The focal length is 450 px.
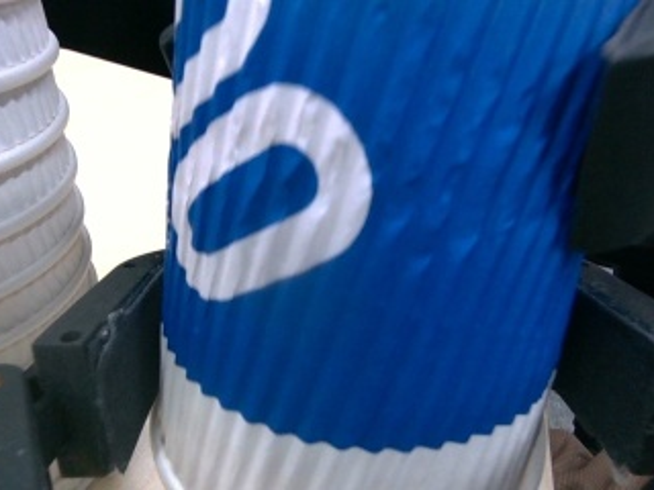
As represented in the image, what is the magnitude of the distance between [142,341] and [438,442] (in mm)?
51

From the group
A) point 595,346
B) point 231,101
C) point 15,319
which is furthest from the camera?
point 15,319

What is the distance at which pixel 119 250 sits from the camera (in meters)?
0.27

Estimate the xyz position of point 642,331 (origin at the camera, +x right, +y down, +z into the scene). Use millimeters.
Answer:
(44, 12, 64)

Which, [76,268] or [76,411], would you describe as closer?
[76,411]

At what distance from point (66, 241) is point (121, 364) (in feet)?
0.19

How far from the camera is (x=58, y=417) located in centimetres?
6.3

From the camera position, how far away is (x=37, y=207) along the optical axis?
0.320 ft

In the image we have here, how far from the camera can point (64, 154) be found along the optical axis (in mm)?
106

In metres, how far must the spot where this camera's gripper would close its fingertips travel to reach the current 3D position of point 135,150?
0.33

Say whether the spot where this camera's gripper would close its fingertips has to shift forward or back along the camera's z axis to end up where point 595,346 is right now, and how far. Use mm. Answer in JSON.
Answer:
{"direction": "back", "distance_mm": 42}

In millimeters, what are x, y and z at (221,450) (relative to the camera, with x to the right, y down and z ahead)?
(-16, 31, 65)

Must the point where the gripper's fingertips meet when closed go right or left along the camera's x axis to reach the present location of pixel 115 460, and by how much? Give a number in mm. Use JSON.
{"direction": "left", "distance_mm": 38}

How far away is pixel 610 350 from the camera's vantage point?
0.226ft

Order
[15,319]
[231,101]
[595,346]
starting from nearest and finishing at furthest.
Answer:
[231,101] < [595,346] < [15,319]

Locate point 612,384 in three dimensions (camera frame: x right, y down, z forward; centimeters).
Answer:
(4.3, 2.1, 6.9)

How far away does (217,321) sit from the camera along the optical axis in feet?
0.20

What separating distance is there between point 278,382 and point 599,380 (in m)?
0.05

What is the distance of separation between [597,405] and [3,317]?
124mm

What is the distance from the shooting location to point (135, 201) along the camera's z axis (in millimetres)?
318

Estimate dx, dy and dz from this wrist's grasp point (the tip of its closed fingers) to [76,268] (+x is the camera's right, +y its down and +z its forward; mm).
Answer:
(-75, -1, 7)

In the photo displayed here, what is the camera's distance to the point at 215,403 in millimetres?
64

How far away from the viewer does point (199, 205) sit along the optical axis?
0.191 feet

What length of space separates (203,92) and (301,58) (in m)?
0.01

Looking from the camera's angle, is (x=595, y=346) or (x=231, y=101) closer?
(x=231, y=101)
